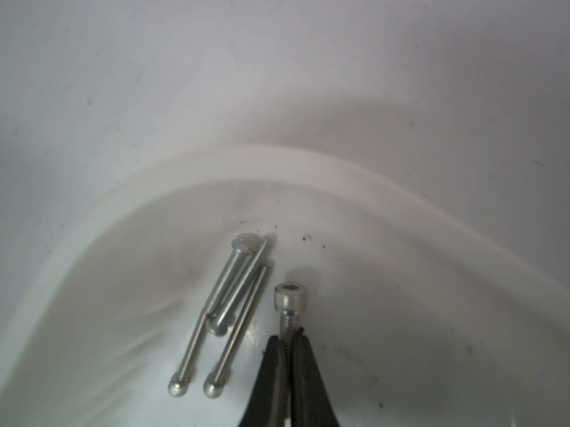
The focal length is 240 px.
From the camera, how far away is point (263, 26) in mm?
106

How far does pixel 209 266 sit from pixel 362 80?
0.326 feet

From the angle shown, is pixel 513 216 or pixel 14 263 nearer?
pixel 513 216

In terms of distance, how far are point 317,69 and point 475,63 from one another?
6.2cm

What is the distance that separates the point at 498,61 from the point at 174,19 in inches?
5.52

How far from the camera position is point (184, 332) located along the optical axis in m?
0.107

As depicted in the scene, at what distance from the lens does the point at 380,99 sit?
0.329 ft

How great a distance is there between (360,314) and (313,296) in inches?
0.79

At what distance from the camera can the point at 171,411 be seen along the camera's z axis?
10.8 centimetres

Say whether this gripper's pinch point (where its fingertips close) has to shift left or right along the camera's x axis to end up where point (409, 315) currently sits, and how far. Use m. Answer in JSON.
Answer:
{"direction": "right", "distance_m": 0.051}

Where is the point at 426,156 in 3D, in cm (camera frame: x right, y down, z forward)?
(5.7, -2.2, 9.8)

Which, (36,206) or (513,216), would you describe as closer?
(513,216)

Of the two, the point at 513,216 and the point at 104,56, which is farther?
the point at 104,56

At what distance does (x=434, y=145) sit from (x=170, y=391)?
0.492 feet

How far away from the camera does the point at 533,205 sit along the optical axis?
9.3cm

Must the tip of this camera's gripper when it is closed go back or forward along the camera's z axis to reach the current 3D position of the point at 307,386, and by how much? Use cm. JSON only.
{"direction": "back", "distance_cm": 2.6}

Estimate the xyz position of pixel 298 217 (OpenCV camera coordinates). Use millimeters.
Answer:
(5, 2, 102)

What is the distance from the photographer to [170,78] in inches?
4.37

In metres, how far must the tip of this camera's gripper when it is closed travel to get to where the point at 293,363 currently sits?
0.015

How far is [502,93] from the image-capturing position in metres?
0.095

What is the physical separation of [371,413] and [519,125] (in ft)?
0.399

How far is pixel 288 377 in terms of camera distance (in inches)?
3.29

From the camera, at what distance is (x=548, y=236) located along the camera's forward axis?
92 mm

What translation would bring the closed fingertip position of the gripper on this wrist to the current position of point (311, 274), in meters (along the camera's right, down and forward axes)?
(0.012, -0.026, 0.006)

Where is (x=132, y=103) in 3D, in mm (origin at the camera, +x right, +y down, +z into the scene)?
(-73, -49, 113)
